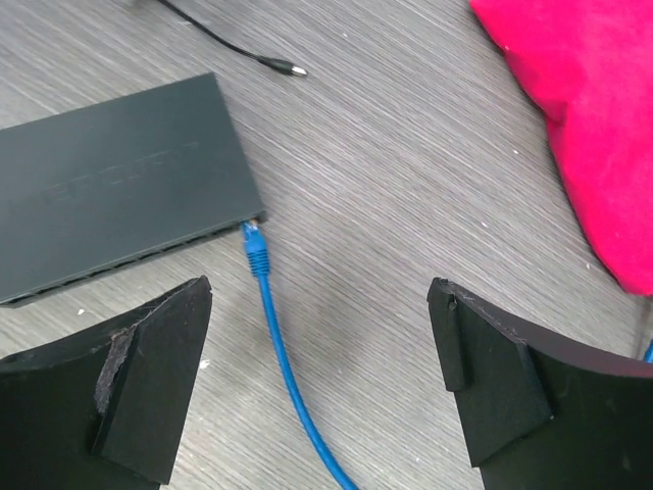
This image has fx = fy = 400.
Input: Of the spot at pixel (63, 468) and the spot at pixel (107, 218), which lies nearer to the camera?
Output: the spot at pixel (63, 468)
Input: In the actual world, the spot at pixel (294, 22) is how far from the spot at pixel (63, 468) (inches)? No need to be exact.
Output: 12 inches
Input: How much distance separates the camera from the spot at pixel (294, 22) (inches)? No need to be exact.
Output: 12 inches
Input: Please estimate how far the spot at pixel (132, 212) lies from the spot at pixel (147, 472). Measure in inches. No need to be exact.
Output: 6 inches
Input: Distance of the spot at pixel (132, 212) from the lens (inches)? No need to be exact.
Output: 9 inches
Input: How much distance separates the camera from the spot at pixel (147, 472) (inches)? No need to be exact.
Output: 4 inches
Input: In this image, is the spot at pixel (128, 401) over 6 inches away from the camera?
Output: no
